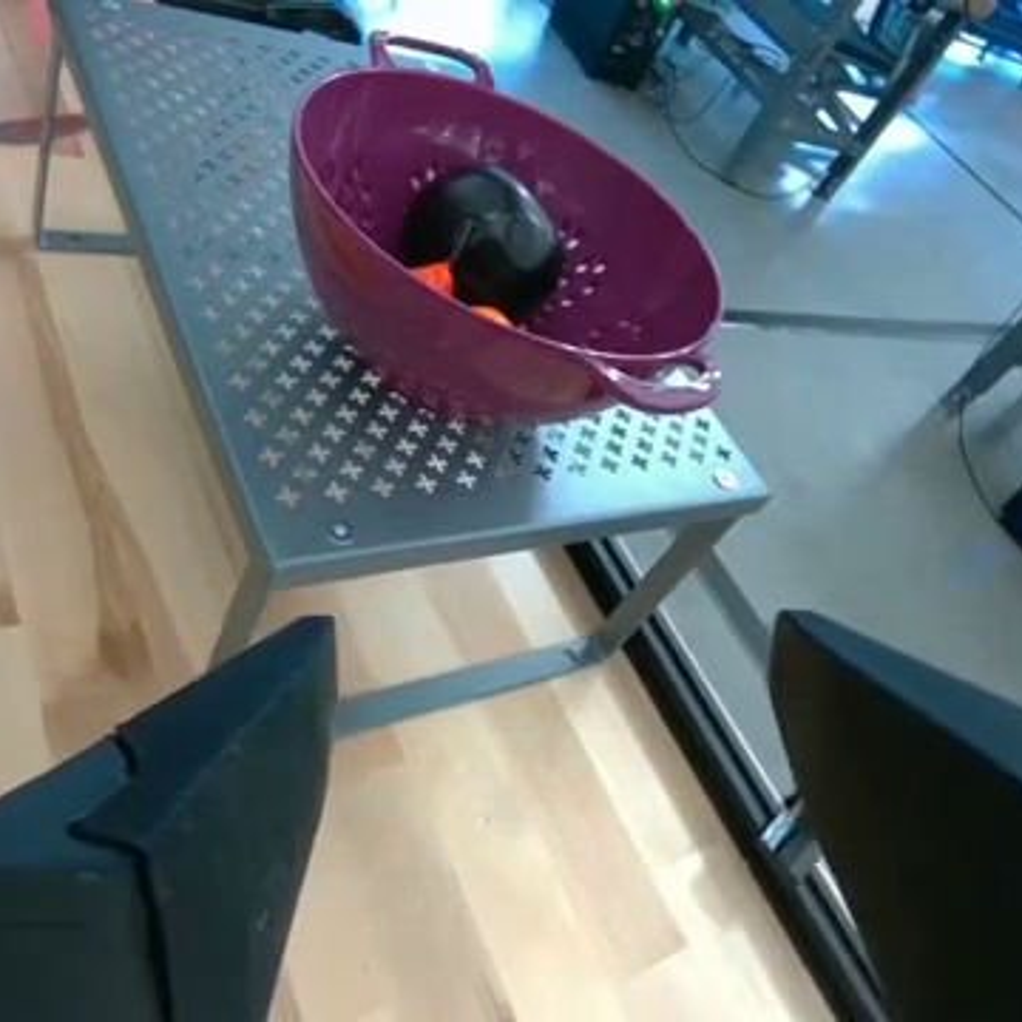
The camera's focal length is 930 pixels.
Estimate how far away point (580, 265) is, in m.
0.364
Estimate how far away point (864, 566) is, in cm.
214.7
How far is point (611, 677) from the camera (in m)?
0.463
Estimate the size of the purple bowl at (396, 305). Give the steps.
Actual size ≈ 14.9 cm
Opposite edges: (295, 120), (693, 408)
Size in the image = √((693 − 295)² + (408 − 120)²) = 491 px
